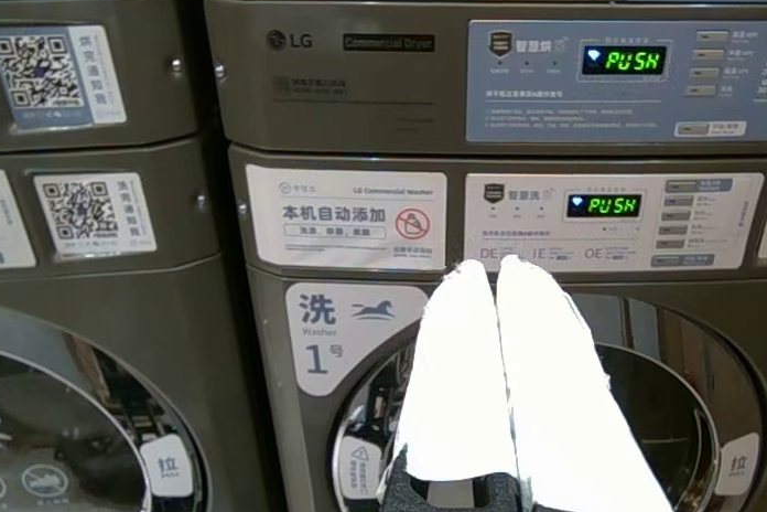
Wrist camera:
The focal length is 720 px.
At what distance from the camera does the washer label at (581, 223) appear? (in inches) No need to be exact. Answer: 27 inches
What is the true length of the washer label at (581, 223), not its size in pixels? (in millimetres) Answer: 278 millimetres
